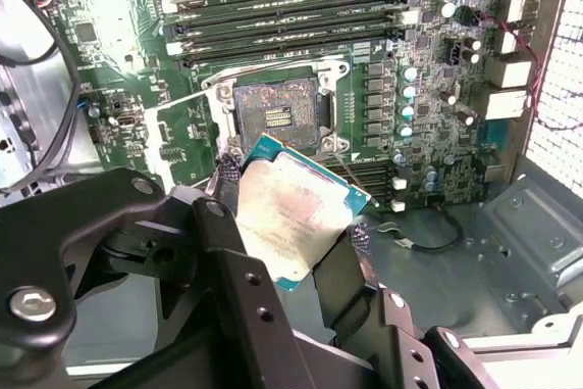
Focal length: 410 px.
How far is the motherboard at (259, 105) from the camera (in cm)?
28.1
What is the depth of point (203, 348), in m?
0.07
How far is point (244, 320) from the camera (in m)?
0.07
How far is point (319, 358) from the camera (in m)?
0.09
